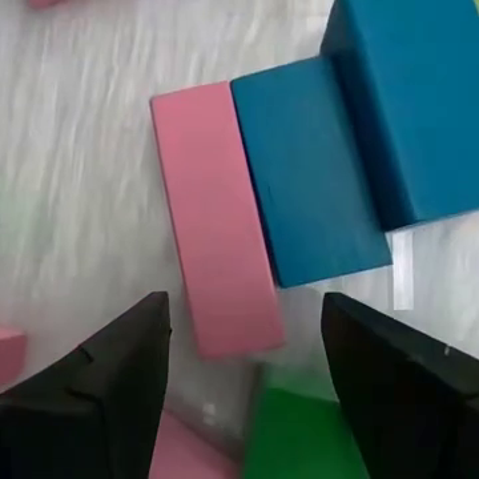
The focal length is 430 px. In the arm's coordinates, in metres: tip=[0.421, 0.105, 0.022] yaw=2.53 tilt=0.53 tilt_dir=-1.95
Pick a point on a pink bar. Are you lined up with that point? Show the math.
Pink bar: at (213, 218)
Spot straight below the gripper: (244, 313)
Offset right in the image ~ -0.008 m
Offset up in the image ~ 0.026 m
Image right, in the arm's axes = (cos(yaw), sin(yaw)) = (cos(2.53), sin(2.53)) = (-0.819, 0.574)
Image up, in the arm's axes = (-sin(yaw), cos(yaw)) = (-0.574, -0.819)
Move = offset right * image right + offset up * image up = -0.008 * (-0.819, 0.574) + 0.026 * (-0.574, -0.819) = (-0.008, -0.026) m
Goal = tip + move = (0.421, 0.105) + (-0.008, -0.026) = (0.413, 0.079) m
Length of the move = sqrt((-0.008)**2 + (-0.026)**2) = 0.027 m
Lined up (within 0.02 m)? 0.027 >= 0.02, so no
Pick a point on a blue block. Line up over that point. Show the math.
Blue block: at (309, 173)
Spot straight below the gripper: (244, 313)
Offset right in the image ~ 0.018 m
Offset up in the image ~ 0.037 m
Image right, in the arm's axes = (cos(yaw), sin(yaw)) = (cos(2.53), sin(2.53)) = (-0.819, 0.574)
Image up, in the arm's axes = (-sin(yaw), cos(yaw)) = (-0.574, -0.819)
Move = offset right * image right + offset up * image up = 0.018 * (-0.819, 0.574) + 0.037 * (-0.574, -0.819) = (-0.036, -0.020) m
Goal = tip + move = (0.421, 0.105) + (-0.036, -0.020) = (0.385, 0.085) m
Length of the move = sqrt((-0.036)**2 + (-0.020)**2) = 0.041 m
Lined up before moving (within 0.02 m)? 0.041 >= 0.02, so no
